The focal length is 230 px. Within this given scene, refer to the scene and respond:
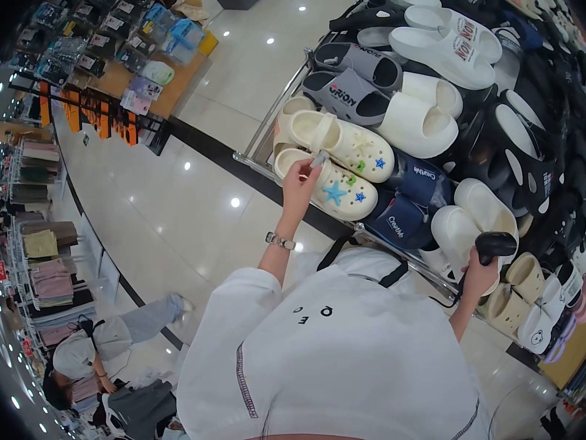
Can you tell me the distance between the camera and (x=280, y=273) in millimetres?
404

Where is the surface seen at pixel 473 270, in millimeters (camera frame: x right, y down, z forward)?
(339, 95, 314)

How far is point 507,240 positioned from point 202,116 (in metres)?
1.929

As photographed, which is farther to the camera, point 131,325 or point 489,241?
point 131,325

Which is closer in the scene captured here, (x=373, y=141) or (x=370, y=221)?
(x=373, y=141)

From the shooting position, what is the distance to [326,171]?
445 mm

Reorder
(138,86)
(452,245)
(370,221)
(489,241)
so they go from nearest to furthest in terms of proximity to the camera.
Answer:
(489,241)
(452,245)
(370,221)
(138,86)

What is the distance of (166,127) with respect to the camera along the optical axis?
1.624 metres

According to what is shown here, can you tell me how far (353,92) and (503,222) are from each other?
0.466 metres

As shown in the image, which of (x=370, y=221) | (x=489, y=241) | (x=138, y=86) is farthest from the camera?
(x=138, y=86)

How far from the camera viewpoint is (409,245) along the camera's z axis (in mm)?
483

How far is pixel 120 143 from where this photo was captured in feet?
5.425

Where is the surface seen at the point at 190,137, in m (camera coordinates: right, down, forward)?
(-0.845, -0.668, 1.620)

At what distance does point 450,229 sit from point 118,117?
85.23 inches

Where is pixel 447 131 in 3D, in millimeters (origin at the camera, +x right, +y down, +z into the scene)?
(308, -179, 347)

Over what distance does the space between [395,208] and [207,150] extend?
1.497 meters

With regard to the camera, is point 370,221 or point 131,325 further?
point 131,325

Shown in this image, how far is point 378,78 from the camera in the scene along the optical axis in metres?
0.433

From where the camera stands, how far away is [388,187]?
1.576 ft

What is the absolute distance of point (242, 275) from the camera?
0.373 m

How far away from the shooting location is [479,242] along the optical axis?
12.38 inches

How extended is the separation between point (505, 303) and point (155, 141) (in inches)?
94.23

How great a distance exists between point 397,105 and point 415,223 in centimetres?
25.9
